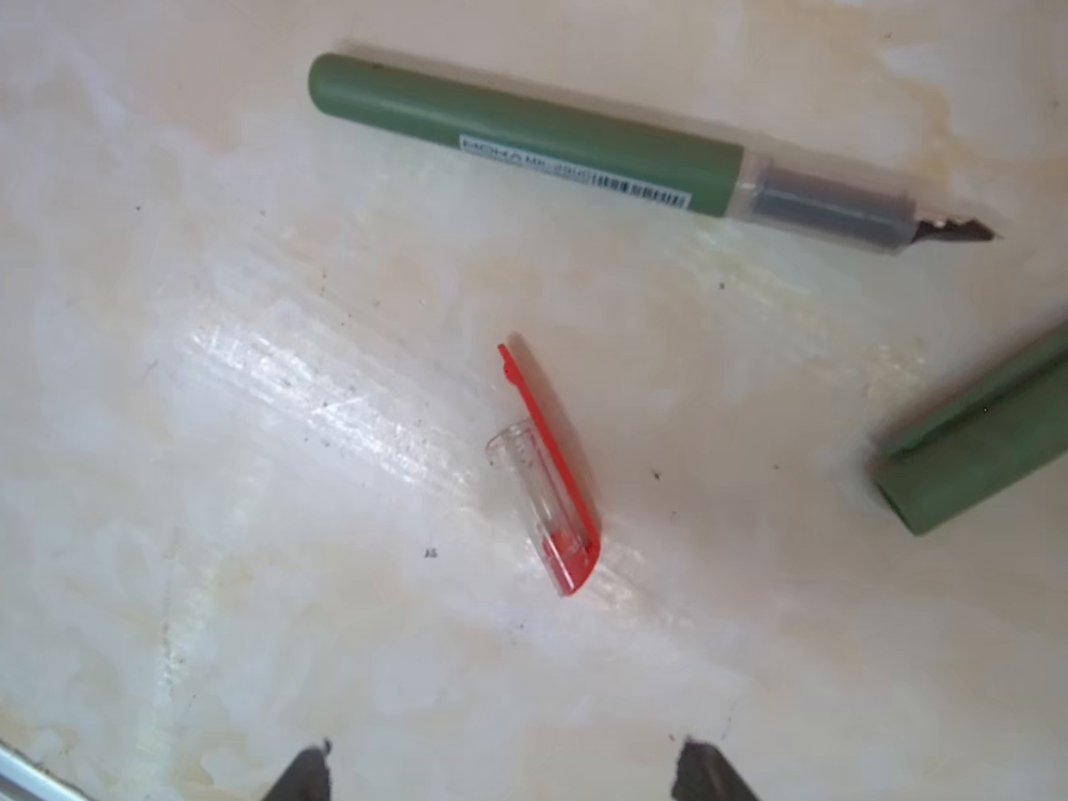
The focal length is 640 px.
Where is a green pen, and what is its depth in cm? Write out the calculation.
Location: (695, 173)
Edges: (309, 86), (988, 239)
Span in the image = √((988 - 309)² + (239 - 86)²) = 696 px
True span ≈ 12.3 cm
Depth = focal length × true span / span in the image = 640 × 12.3 / 696 = 11.3 cm
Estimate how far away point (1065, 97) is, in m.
0.108
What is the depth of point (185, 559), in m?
0.162
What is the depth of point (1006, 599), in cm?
13.1
